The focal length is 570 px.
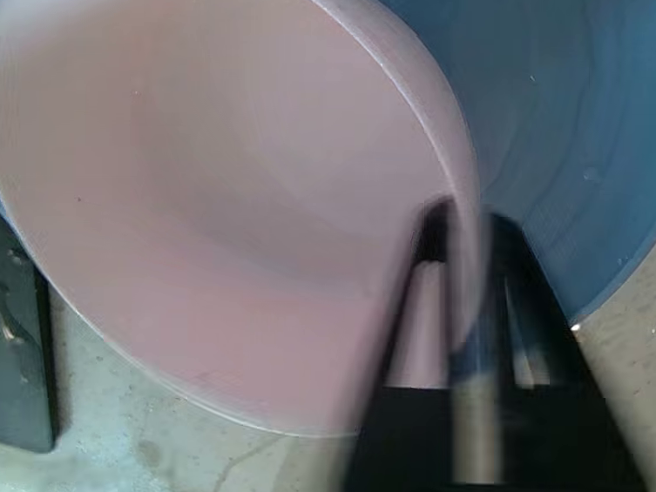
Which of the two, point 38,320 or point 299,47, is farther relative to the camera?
point 38,320

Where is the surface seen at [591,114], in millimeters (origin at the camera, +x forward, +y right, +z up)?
(151, 75, 38)

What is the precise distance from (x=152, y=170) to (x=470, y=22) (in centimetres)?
10.2

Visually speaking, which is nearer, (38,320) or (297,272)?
(297,272)

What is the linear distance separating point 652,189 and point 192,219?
138 mm

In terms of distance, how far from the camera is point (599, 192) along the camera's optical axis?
159 millimetres

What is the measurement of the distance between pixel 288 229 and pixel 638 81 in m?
0.111

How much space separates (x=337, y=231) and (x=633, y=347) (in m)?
0.121

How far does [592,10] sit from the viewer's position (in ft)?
0.456

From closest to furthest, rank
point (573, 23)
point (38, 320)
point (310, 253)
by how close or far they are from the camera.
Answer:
point (573, 23), point (310, 253), point (38, 320)

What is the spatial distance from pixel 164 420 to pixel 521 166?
0.659ft

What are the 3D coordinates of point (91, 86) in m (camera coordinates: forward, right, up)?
(0.161, -0.063, 0.043)

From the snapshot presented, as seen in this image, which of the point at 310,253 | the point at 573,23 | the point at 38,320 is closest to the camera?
the point at 573,23

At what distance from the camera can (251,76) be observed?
0.165 metres

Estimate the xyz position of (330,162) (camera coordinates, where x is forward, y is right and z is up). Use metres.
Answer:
(0.171, 0.002, 0.025)

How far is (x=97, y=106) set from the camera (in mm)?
165

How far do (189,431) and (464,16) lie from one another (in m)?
0.220

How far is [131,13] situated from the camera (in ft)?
0.503

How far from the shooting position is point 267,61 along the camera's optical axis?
6.36 inches

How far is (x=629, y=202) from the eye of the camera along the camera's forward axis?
15.5cm

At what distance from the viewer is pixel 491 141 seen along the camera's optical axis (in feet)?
0.539

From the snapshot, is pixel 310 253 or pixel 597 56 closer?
pixel 597 56

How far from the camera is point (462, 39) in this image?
0.152m
